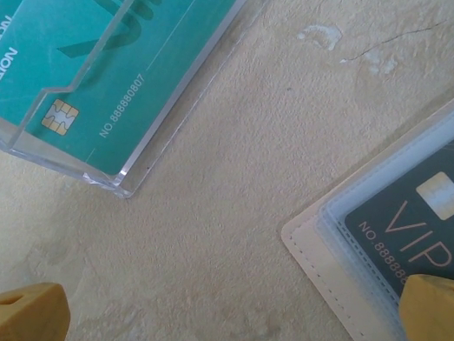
Would the NumPy slice img[:, :img.shape[1] // 2] include the teal plastic card at (96, 123)?
yes
Where should a text box go to avoid covering the black VIP credit card at (439, 222), right or left?
left
To tow the black VIP credit card at (439, 222) toward the nearer side edge of the picture, do you pull it left?
no
